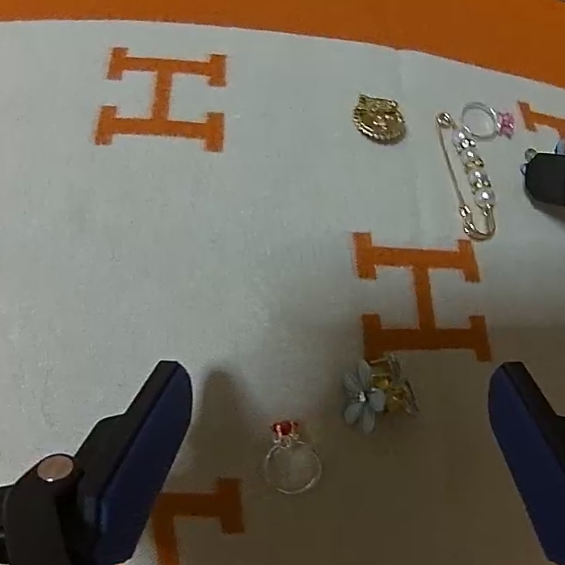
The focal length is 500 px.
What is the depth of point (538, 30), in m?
0.237
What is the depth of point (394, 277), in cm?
16.2
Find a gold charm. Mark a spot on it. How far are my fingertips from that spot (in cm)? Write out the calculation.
Where the fingertips would meet: at (332, 372), depth ≈ 13.1 cm
Gold charm: at (379, 118), depth ≈ 18.2 cm
Forward = object depth − fingertip depth = 18.2 − 13.1 = 5.1 cm
Right of the fingertips ≈ 1.7 cm
Down from the fingertips ≈ -8.1 cm
Distance = √(forward² + right² + down²) = √(5.1² + 1.7² + (-8.1)²) = 9.7 cm
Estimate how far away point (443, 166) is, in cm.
18.4
